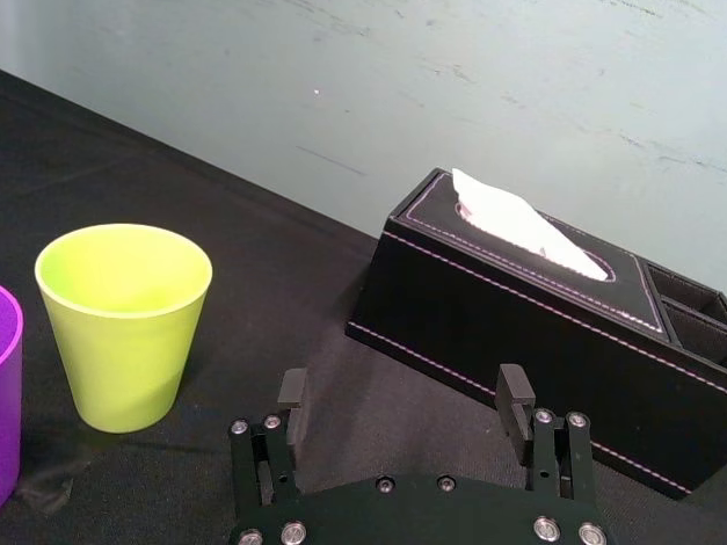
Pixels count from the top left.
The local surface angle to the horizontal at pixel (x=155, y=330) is 82 deg.
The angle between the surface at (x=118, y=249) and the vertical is 11 deg.
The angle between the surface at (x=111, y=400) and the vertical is 9 deg.
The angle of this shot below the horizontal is 32 deg.
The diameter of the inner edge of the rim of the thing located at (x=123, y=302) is 60 millimeters.
